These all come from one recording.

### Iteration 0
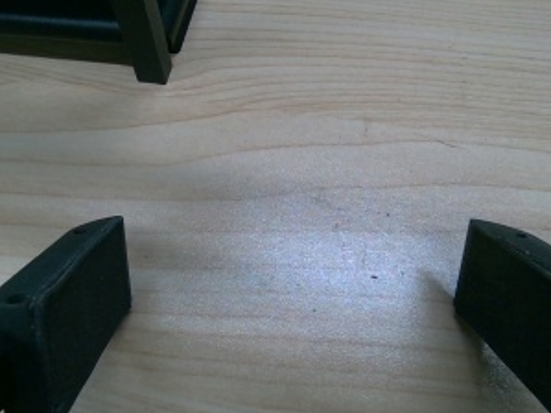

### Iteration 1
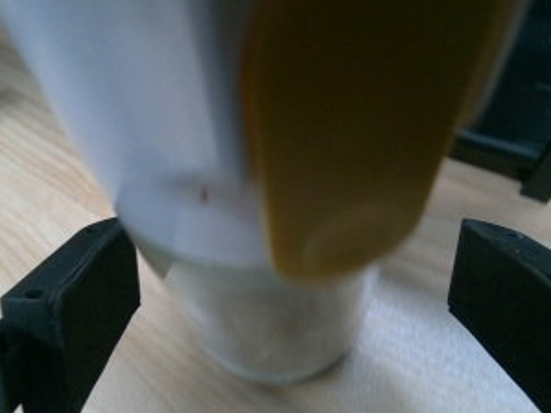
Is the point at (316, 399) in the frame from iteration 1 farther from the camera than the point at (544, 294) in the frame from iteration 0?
yep
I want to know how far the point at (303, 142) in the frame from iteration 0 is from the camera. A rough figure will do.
16 centimetres
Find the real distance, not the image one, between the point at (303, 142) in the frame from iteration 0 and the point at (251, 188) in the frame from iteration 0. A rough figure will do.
3 centimetres
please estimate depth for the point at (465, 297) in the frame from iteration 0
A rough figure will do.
12 centimetres
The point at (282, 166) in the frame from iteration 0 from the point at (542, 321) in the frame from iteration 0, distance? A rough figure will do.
10 centimetres
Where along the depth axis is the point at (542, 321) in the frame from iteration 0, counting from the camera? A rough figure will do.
8 centimetres
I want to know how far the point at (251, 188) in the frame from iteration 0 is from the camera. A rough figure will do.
15 centimetres
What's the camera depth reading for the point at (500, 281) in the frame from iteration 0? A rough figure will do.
9 centimetres
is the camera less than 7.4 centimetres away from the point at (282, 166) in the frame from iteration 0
nope
